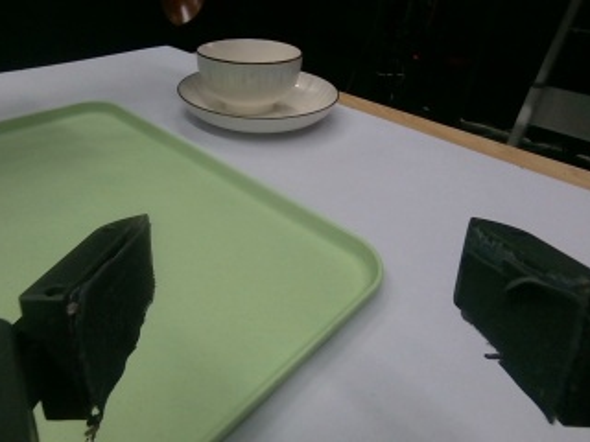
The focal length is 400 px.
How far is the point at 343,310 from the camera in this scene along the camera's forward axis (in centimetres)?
22.3

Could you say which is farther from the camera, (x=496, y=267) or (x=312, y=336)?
(x=312, y=336)

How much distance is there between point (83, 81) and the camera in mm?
523

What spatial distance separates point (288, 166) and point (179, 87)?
172 millimetres

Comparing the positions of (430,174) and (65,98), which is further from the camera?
(65,98)

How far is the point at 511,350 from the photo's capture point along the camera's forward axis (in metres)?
0.081

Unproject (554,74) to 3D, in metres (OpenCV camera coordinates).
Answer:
(0.931, -0.529, 1.509)

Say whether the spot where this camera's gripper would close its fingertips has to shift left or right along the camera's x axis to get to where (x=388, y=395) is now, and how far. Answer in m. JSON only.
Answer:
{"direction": "right", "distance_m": 0.045}

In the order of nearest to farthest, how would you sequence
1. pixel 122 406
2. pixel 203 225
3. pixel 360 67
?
pixel 122 406 → pixel 203 225 → pixel 360 67

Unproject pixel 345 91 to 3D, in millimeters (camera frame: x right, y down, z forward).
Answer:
(210, -546, 1701)

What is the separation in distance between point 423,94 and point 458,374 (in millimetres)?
2059

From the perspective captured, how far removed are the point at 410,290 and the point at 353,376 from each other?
0.078 metres

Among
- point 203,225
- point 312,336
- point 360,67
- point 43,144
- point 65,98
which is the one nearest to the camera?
point 312,336

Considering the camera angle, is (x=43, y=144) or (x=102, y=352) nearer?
(x=102, y=352)

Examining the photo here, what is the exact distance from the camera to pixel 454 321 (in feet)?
0.790

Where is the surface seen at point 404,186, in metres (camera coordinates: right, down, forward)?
(0.097, -0.030, 0.364)

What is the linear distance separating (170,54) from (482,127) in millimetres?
1608

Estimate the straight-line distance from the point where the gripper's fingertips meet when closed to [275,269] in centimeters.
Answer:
14.8

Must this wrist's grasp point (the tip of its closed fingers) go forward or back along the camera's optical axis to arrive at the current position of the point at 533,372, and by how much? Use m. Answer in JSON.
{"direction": "back", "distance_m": 0.037}

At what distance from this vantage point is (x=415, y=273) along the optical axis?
0.272m

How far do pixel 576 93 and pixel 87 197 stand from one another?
1678mm

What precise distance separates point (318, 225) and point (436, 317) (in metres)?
0.097

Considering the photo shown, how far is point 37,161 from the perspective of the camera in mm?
340

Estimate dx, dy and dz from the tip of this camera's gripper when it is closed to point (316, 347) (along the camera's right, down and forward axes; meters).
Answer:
(0.010, 0.059, 0.095)

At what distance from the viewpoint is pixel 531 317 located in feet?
0.247

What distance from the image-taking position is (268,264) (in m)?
0.262

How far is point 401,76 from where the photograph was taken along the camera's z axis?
1.928 m
